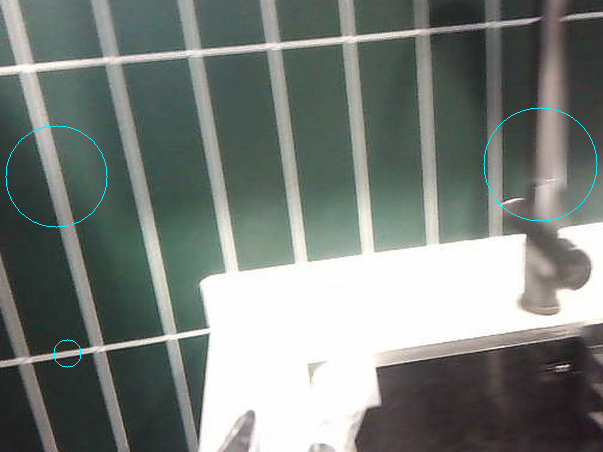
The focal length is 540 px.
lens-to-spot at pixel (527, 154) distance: 59 centimeters
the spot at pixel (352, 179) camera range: 58 centimeters
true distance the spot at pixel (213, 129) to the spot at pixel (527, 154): 34 centimeters
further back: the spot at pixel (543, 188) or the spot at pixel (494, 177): the spot at pixel (494, 177)
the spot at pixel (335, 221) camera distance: 60 centimeters
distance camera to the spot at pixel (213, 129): 56 centimeters
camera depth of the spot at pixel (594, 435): 51 centimeters
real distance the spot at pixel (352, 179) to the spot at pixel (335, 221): 5 centimeters
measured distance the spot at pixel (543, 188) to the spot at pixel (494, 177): 8 centimeters
